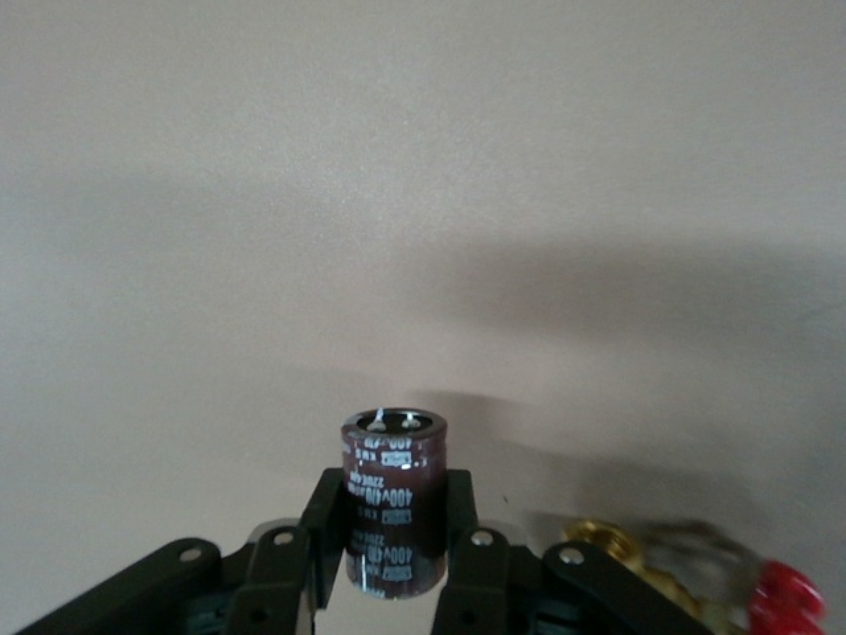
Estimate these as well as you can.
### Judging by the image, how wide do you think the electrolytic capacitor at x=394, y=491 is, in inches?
1.0 in.

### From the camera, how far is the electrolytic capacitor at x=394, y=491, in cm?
13.3 cm.

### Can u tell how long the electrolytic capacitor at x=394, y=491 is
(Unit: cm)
5.2 cm.

